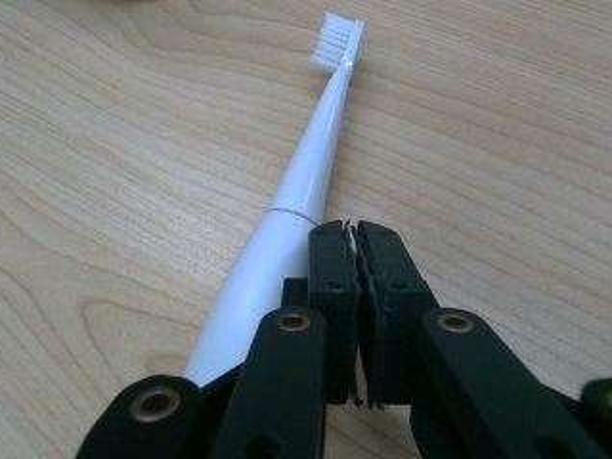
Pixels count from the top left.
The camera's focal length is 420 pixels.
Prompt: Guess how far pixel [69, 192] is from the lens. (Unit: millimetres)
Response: Approximately 142 millimetres.

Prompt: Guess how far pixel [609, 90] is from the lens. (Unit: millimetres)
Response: Approximately 138 millimetres.

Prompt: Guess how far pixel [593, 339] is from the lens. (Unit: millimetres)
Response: Approximately 105 millimetres.

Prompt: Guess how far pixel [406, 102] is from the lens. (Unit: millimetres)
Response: Approximately 144 millimetres.

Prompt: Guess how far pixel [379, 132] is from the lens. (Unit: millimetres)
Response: Approximately 140 millimetres.

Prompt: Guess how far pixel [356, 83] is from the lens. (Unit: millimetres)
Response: Approximately 150 millimetres.

